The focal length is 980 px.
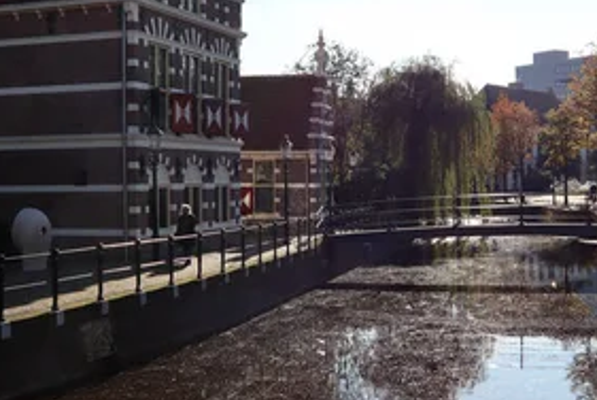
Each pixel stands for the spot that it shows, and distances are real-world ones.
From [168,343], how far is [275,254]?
654 cm

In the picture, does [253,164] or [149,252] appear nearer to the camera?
[149,252]

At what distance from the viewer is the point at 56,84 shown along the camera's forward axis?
25268 millimetres

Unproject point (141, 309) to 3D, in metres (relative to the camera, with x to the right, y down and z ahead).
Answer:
(-2.63, 1.83, 16.45)

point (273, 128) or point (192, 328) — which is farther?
point (273, 128)

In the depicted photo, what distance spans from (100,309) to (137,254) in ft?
6.86

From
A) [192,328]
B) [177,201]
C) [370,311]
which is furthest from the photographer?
[177,201]

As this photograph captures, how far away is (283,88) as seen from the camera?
44.7 metres

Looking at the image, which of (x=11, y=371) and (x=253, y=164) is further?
(x=253, y=164)

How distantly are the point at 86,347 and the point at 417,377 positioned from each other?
5011 mm

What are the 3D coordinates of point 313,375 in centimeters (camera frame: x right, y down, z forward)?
(23, 271, 1515)

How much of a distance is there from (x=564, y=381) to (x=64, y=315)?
24.3ft

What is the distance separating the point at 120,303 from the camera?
15.7 metres

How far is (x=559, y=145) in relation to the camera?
4999 centimetres

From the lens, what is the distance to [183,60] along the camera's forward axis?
2739 cm

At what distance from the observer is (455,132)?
40.2 meters

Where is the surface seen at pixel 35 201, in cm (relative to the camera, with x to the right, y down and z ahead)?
(-693, 3, 2583)

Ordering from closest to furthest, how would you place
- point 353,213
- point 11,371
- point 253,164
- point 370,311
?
point 11,371, point 370,311, point 353,213, point 253,164

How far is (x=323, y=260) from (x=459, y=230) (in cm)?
482

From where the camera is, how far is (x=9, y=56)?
85.0 feet

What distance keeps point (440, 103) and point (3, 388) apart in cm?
2979

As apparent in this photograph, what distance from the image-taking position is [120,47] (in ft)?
80.9

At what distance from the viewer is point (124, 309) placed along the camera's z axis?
15.9 m
